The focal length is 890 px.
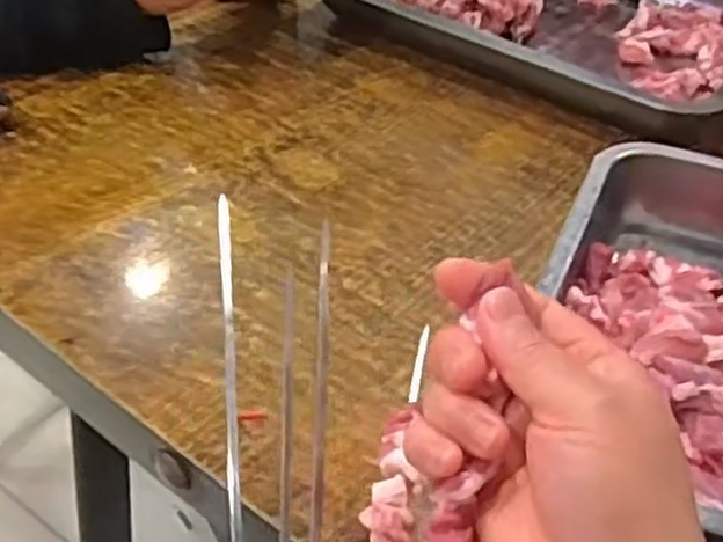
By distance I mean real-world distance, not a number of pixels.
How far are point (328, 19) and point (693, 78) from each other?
318 millimetres

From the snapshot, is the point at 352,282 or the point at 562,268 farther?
the point at 352,282

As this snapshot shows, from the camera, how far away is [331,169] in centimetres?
62.5

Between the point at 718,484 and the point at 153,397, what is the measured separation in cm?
27.8

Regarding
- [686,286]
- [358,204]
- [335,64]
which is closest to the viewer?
[686,286]

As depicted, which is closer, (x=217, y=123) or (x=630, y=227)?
(x=630, y=227)

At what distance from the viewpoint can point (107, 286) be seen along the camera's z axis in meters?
0.529

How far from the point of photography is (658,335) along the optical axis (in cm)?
43.8

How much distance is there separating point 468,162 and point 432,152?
0.028 metres

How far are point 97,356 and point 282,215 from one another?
157mm

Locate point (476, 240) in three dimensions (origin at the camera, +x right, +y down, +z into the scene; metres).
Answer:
(0.074, -0.020, 0.570)

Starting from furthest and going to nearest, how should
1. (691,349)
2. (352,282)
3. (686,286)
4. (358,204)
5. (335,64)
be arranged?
(335,64)
(358,204)
(352,282)
(686,286)
(691,349)

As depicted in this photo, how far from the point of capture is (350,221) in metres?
0.579

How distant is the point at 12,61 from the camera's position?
707 millimetres

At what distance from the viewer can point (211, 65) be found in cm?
73.8

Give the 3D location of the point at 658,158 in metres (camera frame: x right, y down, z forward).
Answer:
(0.189, -0.072, 0.557)

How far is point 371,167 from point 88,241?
193 millimetres

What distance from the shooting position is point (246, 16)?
2.665 feet

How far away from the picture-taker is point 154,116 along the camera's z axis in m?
0.675

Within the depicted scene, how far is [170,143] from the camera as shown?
0.649 m

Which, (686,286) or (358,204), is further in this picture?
(358,204)

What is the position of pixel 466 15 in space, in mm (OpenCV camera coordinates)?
(91, -219, 774)

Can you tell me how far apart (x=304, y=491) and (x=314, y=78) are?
40.0 cm
